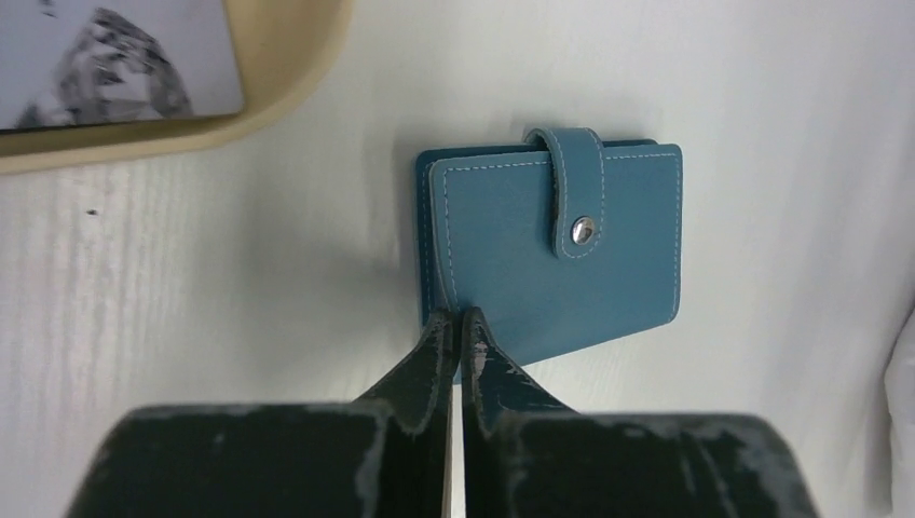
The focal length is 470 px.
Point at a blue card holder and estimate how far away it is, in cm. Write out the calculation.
Location: (547, 213)
Edges: (547, 128), (553, 356)
Size in pixels = sqrt((553 - 547)**2 + (356 - 128)**2) = 228 px
True size ~ 7.6 cm
Distance from the camera = focal length * true size / size in pixels = 470 * 7.6 / 228 = 15.7 cm
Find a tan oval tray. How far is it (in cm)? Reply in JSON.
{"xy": [287, 31], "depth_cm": 11.5}
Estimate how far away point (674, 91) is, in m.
0.190
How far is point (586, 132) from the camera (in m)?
0.153
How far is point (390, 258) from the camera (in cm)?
14.7
